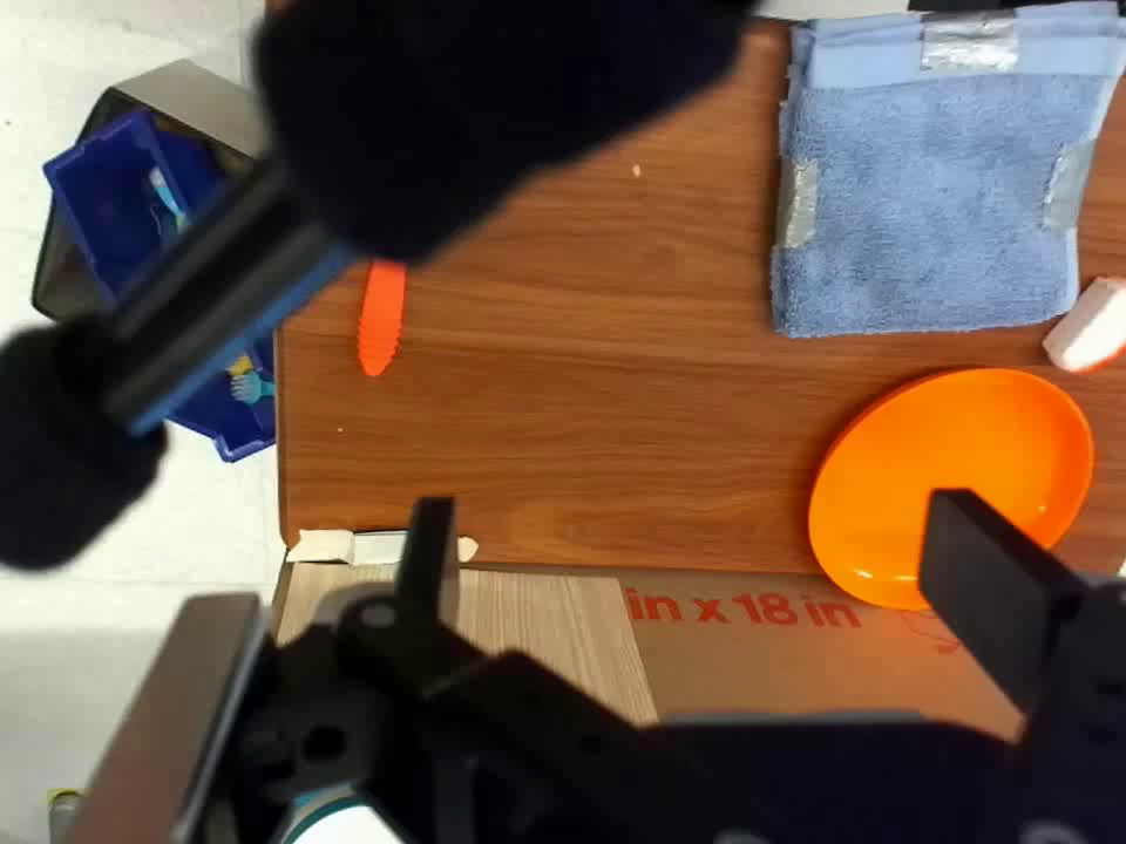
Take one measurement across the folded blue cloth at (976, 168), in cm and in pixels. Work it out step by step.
True span ≈ 17.4 cm
Edge pixels: (780, 177), (1090, 164)
Span in pixels = √((1090 - 780)² + (177 - 164)²) = 310 px
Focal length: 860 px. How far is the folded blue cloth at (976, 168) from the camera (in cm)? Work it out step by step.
Distance from the camera = focal length · true span / span in pixels = 860 · 17.4 / 310 = 48.3 cm
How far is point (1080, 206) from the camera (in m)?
0.490
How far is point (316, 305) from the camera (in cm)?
49.0
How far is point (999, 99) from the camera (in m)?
0.452
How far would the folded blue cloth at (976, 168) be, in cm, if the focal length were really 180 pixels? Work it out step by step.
Distance from the camera = focal length · true span / span in pixels = 180 · 17.4 / 310 = 10.1 cm
